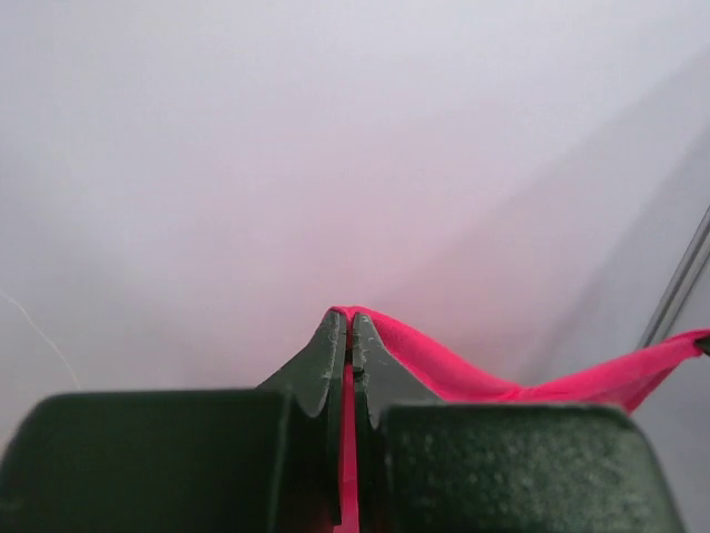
<question>Give the depth of the spot at pixel 426,207 relative to the camera.</question>
<answer>20.3 in.</answer>
<question>What's the range from the camera to the spot at pixel 347,235?</question>
<answer>19.3 in.</answer>
<question>i need the depth for the spot at pixel 33,287</question>
<answer>15.1 in.</answer>
